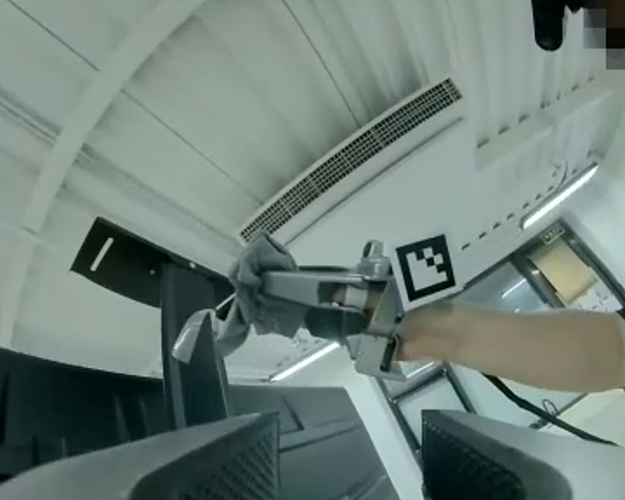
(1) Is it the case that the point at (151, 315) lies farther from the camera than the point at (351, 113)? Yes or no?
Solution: yes
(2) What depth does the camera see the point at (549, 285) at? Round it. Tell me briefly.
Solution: 9 feet.
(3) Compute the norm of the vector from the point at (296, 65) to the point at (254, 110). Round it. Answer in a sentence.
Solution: I get 1 foot.
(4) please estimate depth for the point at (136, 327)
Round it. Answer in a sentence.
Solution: I'd say 6 feet.
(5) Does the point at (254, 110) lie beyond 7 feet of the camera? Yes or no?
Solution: no
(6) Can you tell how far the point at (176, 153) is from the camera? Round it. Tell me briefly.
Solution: Roughly 4 feet from the viewpoint.
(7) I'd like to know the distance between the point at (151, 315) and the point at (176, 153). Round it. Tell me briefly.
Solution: 4 feet or so.
